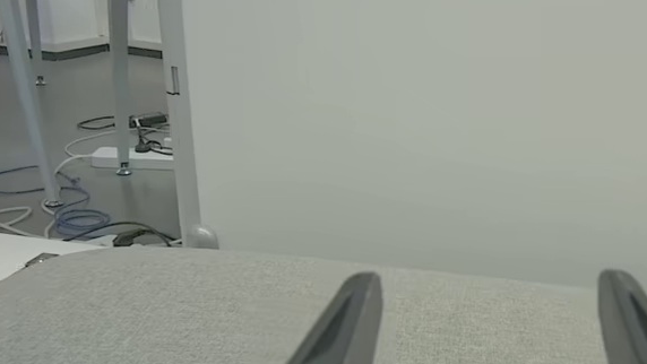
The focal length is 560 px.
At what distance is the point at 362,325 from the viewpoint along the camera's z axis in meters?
0.092

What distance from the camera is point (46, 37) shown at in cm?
305.0

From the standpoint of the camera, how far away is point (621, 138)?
23.87 inches

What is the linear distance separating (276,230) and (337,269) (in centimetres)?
31.8

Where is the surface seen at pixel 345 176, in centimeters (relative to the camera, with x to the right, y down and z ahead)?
(3.0, -0.7, 73.4)

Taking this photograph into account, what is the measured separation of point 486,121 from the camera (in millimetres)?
652

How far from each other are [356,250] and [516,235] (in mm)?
217

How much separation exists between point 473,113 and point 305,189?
0.242m

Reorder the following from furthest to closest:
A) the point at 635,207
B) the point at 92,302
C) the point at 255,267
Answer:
the point at 635,207, the point at 255,267, the point at 92,302

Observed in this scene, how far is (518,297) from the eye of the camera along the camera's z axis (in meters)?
0.431

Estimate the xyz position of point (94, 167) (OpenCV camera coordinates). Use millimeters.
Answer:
(-623, -31, 1762)

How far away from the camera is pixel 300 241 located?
0.788 meters

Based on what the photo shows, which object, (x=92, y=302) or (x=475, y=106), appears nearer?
(x=92, y=302)

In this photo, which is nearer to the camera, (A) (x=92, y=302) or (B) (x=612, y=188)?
(A) (x=92, y=302)

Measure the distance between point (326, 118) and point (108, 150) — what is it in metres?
1.247

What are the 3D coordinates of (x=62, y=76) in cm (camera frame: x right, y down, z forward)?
(-111.4, -45.1, 284.0)

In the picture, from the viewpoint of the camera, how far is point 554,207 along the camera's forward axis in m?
0.660

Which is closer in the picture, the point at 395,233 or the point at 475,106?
the point at 475,106

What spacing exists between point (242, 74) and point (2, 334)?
411 millimetres

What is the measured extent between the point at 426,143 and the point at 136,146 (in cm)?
130.2

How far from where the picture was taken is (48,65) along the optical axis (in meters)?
3.056

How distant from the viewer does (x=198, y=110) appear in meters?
0.765

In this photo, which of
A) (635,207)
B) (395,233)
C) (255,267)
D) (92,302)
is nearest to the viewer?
(92,302)
